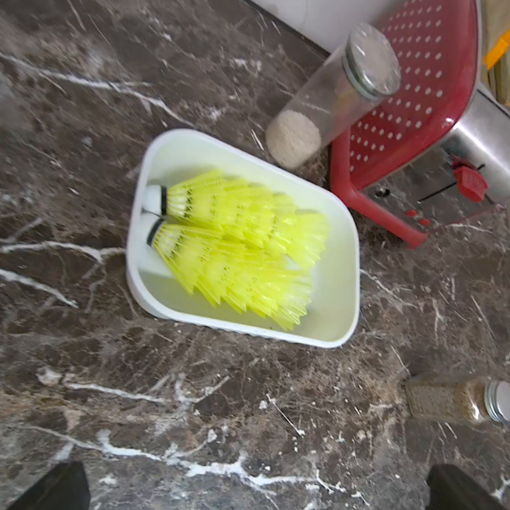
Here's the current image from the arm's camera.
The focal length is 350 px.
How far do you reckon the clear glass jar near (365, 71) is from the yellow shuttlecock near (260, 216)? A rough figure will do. 157 mm.
